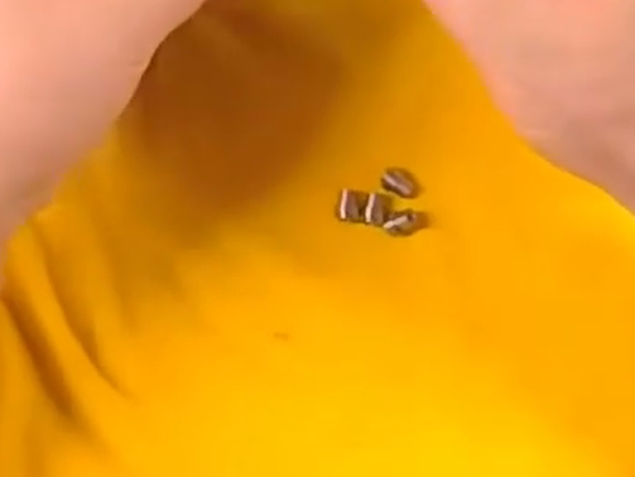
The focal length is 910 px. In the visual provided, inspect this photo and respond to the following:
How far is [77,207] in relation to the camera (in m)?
0.280

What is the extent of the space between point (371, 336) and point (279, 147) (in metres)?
0.066

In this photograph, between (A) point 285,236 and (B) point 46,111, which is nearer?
(B) point 46,111

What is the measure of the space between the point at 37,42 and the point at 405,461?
6.60 inches

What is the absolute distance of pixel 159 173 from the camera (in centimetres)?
28.2

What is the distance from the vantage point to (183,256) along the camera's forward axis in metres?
0.280

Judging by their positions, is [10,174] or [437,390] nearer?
[10,174]

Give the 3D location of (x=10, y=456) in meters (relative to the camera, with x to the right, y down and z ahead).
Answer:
(-0.092, 0.065, 0.274)

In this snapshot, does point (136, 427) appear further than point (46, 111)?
Yes

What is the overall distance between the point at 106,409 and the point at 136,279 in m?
0.040

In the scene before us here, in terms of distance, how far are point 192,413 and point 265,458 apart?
27mm

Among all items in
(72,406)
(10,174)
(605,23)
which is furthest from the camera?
(72,406)

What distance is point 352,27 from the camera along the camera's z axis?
288 mm

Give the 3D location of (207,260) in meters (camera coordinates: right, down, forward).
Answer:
(-0.034, 0.007, 0.281)

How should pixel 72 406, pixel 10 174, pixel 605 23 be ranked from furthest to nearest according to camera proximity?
1. pixel 72 406
2. pixel 10 174
3. pixel 605 23

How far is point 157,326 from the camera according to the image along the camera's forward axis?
27.9 cm

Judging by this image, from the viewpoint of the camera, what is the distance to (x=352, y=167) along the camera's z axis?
0.947 ft

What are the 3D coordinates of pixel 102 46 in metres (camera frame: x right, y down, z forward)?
(-0.051, -0.046, 0.216)

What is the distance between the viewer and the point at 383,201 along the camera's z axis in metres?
0.289

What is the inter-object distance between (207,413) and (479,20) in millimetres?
148

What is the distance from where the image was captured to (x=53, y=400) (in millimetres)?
276

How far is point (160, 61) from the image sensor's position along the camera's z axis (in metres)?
0.286
